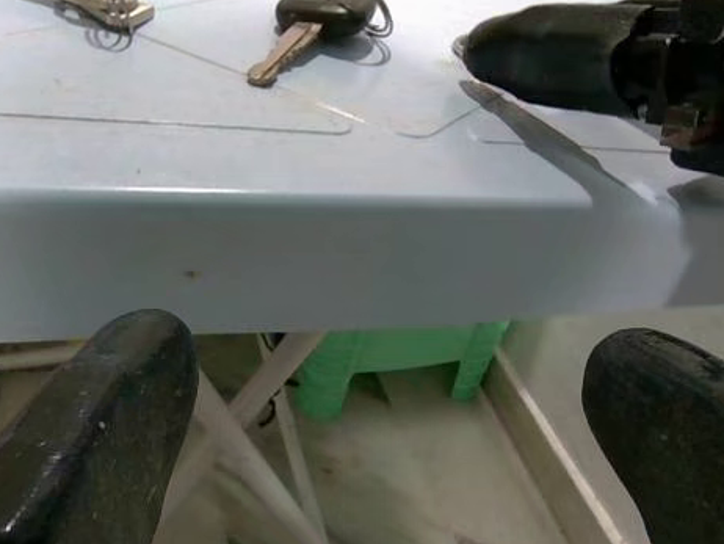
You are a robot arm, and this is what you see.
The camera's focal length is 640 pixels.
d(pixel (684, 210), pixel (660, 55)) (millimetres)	47
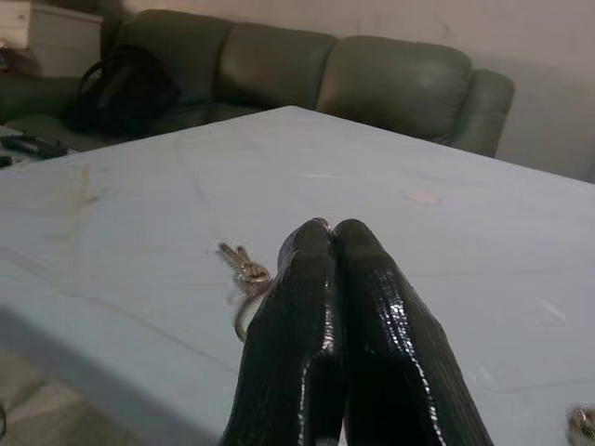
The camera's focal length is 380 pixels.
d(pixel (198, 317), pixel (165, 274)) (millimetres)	45
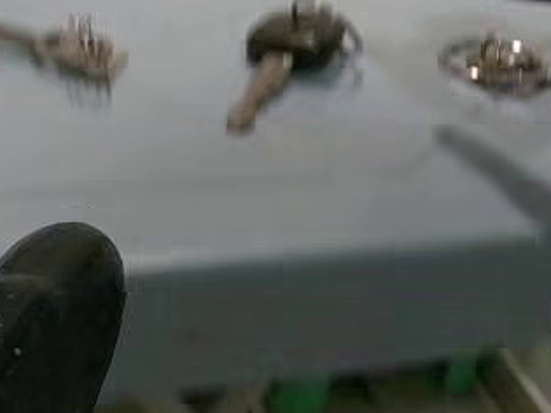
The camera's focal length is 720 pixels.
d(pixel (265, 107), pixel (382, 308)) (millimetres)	80
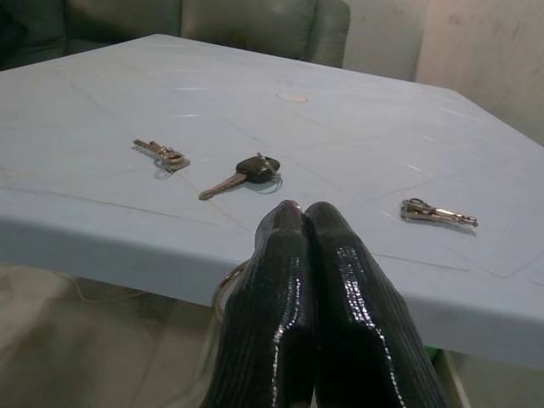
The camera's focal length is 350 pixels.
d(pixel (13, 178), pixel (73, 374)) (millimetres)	804
